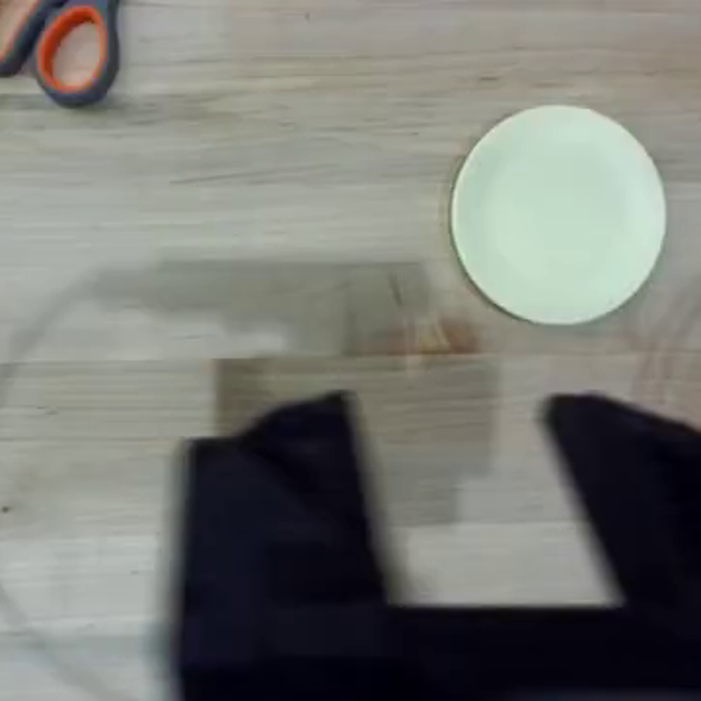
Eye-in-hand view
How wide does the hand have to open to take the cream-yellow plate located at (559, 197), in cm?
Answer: It's about 11.4 cm across.
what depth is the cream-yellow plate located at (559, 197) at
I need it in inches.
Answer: 14.9 in or so.
